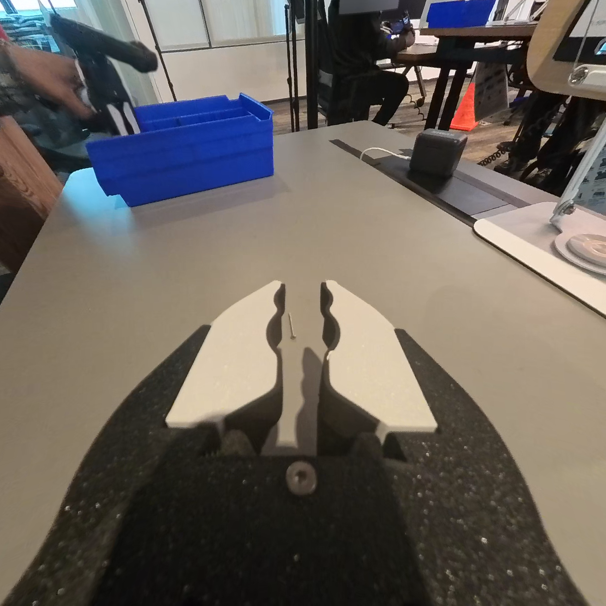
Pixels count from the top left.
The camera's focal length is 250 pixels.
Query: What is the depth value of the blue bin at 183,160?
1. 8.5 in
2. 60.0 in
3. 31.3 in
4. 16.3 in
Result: 4. 16.3 in
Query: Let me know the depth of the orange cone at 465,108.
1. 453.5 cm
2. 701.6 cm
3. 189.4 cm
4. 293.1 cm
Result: 4. 293.1 cm
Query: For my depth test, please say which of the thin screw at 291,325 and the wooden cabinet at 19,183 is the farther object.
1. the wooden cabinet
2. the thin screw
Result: 1. the wooden cabinet
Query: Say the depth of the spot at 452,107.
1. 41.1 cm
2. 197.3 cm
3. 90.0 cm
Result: 2. 197.3 cm
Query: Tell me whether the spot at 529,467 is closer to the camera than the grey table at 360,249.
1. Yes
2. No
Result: 1. Yes
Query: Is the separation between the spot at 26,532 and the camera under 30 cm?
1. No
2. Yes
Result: 2. Yes
